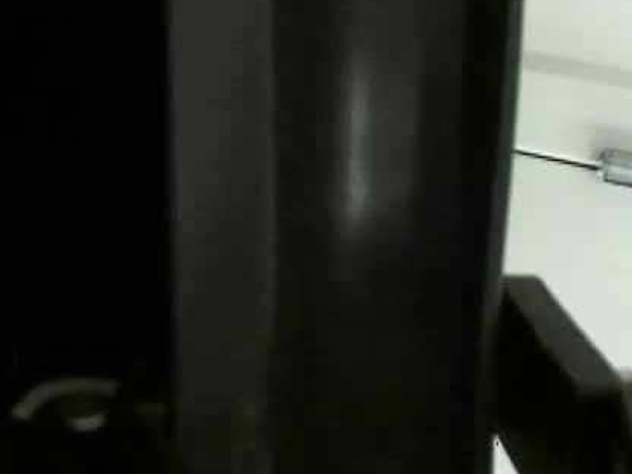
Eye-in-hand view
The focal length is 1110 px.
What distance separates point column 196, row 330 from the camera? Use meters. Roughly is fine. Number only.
0.13

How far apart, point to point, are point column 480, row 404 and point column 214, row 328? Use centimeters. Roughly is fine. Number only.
5

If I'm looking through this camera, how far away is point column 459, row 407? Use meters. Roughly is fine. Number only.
0.17

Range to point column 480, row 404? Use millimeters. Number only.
167

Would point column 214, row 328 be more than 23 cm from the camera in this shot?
No

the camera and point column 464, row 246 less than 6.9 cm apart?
No

